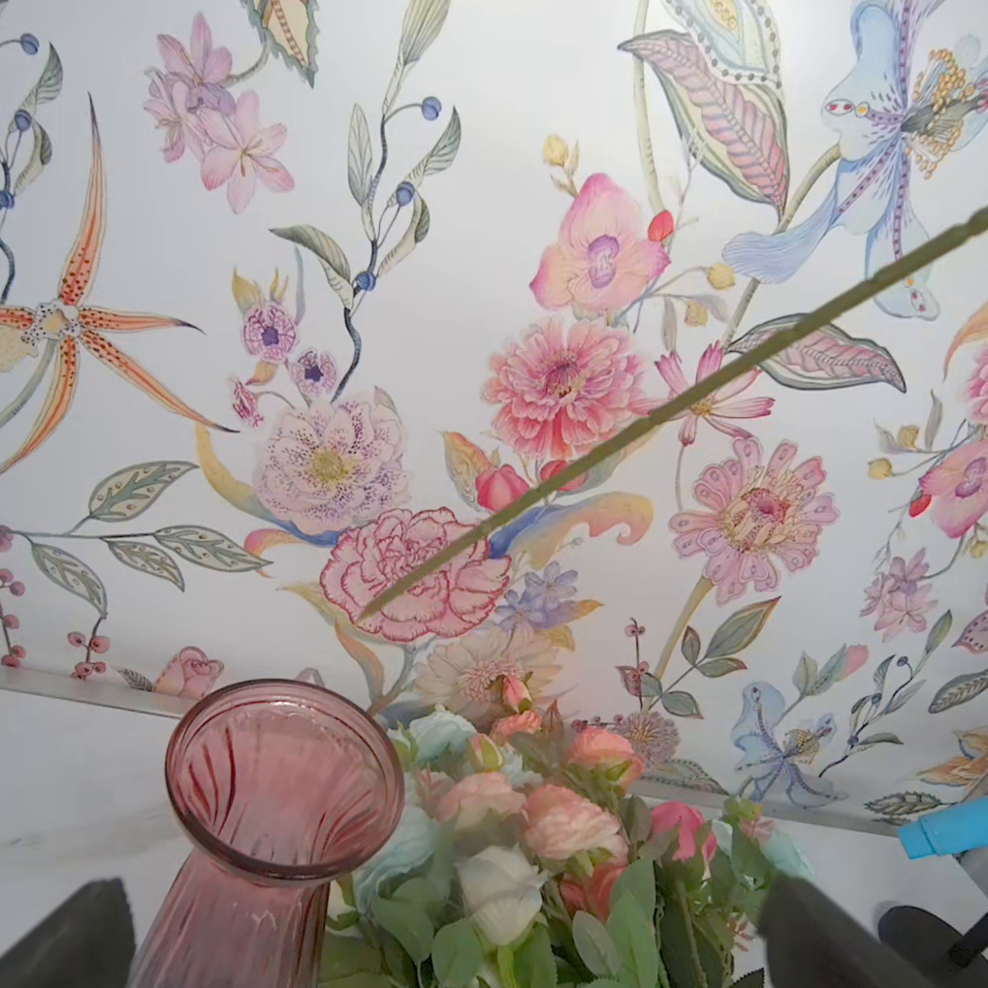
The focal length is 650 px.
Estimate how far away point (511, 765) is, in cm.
52.6
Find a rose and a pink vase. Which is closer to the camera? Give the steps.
Rose: at (570, 828), depth: about 45.7 cm
Pink vase: at (318, 809), depth: about 29.7 cm
Comparison: 29.7 < 45.7
Closer to the camera: pink vase
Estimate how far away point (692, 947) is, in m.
0.446
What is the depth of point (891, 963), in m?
0.075
